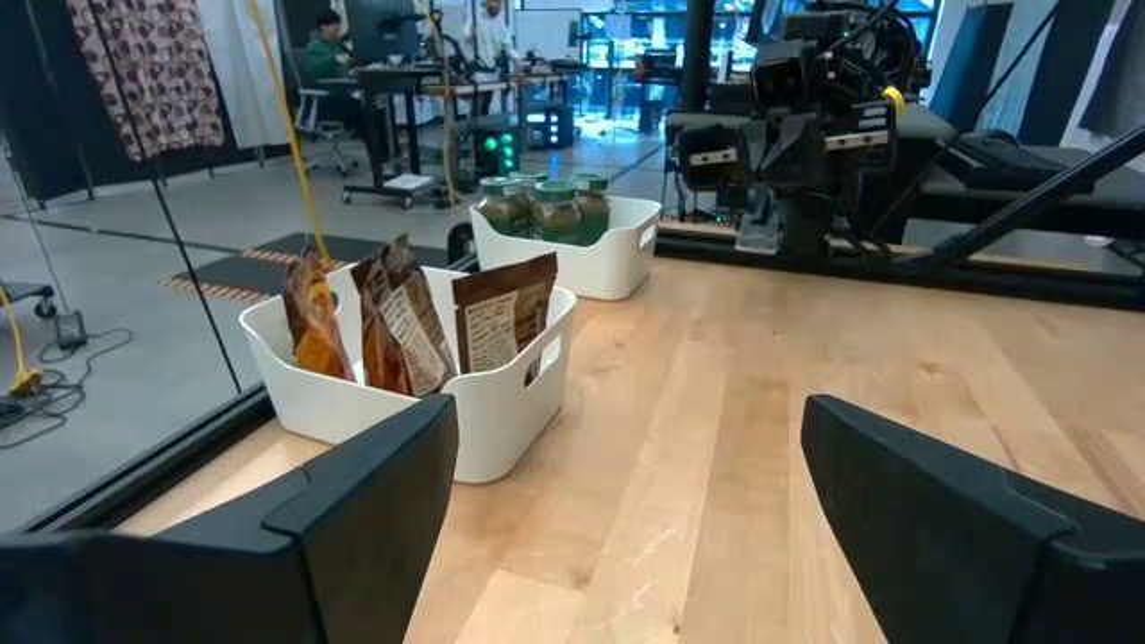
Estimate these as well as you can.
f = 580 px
Assuming they are the same real size, which would fill less of this camera's frame, the green-lidded jar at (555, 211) or the brown packet at (308, 301)?
a) the green-lidded jar b) the brown packet
=> a) the green-lidded jar
For the shortest reach from an image edge to the brown packet at (308, 301), should the arm enter from the right or left edge?
a) right b) left
=> b) left
Would a rightward swipe starting at the green-lidded jar, as seen by the camera, head toward the brown packet at (308, 301)?
a) no b) yes
=> a) no
Comparing closeness to the camera, which of these claims is a mistake: the brown packet at (308, 301) is nearer or the green-lidded jar is nearer?
a) the green-lidded jar is nearer b) the brown packet is nearer
=> a) the green-lidded jar is nearer
